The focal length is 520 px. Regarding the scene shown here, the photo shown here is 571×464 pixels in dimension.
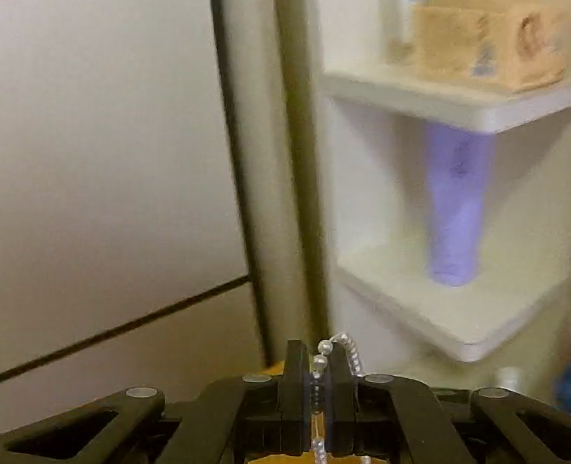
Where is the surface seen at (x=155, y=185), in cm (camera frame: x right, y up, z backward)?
(-12.7, 4.5, -50.1)

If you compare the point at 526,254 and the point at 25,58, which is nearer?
the point at 526,254

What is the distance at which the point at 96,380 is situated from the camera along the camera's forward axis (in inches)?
20.83

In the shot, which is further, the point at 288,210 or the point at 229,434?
the point at 288,210

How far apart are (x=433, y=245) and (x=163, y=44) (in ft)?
1.014

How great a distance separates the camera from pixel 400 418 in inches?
3.09

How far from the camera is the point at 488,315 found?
28.7 cm

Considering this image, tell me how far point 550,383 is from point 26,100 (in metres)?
0.478

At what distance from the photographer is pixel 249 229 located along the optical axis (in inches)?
22.73

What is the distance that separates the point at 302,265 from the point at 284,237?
0.040 meters

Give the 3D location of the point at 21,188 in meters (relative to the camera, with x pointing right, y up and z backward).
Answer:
(-0.238, 0.038, -0.430)

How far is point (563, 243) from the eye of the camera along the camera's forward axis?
301mm

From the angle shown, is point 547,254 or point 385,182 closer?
point 547,254

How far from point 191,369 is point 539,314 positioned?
0.400 metres

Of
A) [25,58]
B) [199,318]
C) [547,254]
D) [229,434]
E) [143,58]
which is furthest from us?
[199,318]

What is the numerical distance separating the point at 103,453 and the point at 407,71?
0.259 m

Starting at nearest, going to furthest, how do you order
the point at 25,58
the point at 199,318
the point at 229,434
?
1. the point at 229,434
2. the point at 25,58
3. the point at 199,318

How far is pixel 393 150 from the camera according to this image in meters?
0.349

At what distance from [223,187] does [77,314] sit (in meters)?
0.199

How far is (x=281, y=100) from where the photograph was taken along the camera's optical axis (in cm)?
47.4

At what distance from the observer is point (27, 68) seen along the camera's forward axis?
0.400m

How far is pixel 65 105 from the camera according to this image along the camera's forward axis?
42.9 centimetres

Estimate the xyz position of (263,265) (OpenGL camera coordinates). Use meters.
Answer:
(-0.025, -0.037, -0.582)
